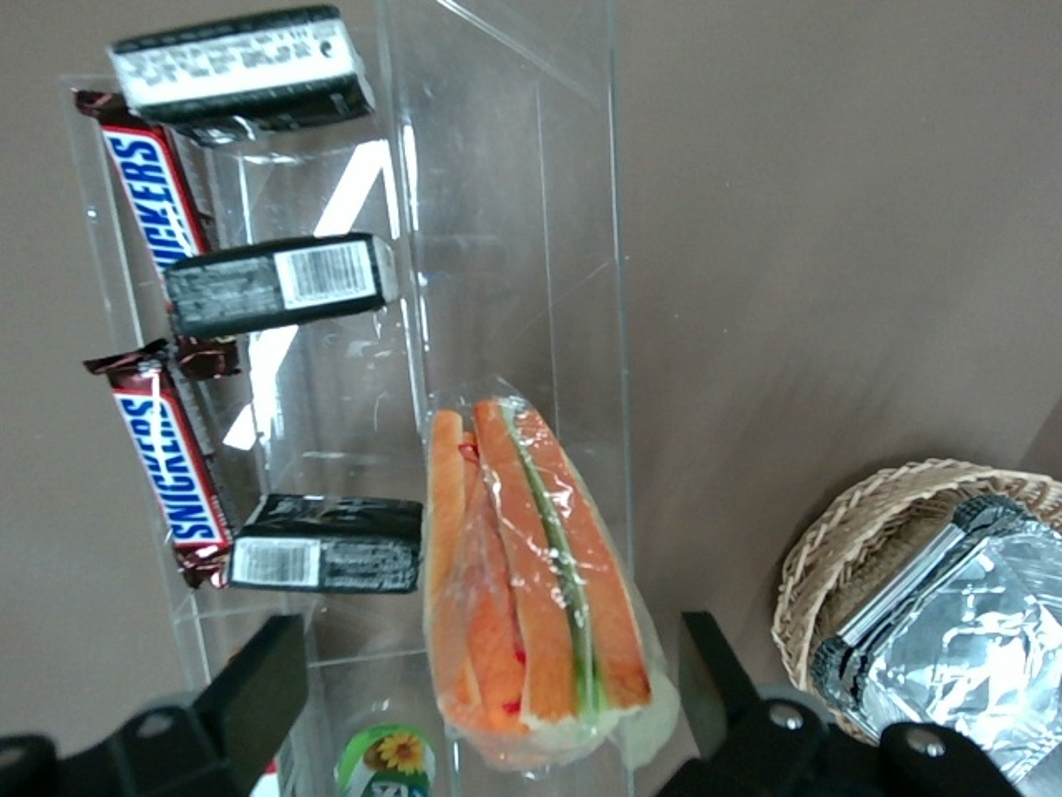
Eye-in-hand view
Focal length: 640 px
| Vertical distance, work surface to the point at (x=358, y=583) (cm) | 13.7 |
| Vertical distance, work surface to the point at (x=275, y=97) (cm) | 13.3 |
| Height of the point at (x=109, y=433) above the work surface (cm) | 0.0 |
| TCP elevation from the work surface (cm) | 23.6 |
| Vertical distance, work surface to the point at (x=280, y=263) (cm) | 13.5 |
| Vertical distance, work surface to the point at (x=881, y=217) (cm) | 0.0 |
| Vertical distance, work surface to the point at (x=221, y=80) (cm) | 13.5 |
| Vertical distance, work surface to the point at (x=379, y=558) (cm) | 13.7 |
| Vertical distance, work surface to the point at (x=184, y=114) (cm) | 13.1 |
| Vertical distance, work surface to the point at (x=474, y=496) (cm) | 18.9 |
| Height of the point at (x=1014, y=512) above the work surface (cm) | 7.5 |
